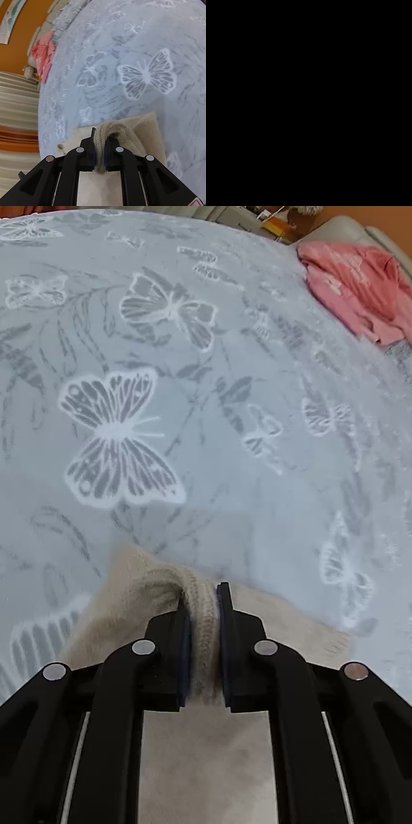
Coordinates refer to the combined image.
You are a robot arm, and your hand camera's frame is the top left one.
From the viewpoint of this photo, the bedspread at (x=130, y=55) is 19 centimeters away.
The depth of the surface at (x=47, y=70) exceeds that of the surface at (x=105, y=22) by 64 centimeters.
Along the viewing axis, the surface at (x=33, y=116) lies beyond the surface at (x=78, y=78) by 117 centimeters.
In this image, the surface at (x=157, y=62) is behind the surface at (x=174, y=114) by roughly 3 centimeters.
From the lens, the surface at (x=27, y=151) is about 102 centimeters away.
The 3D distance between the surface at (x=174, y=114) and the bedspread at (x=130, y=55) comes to 14 centimeters.
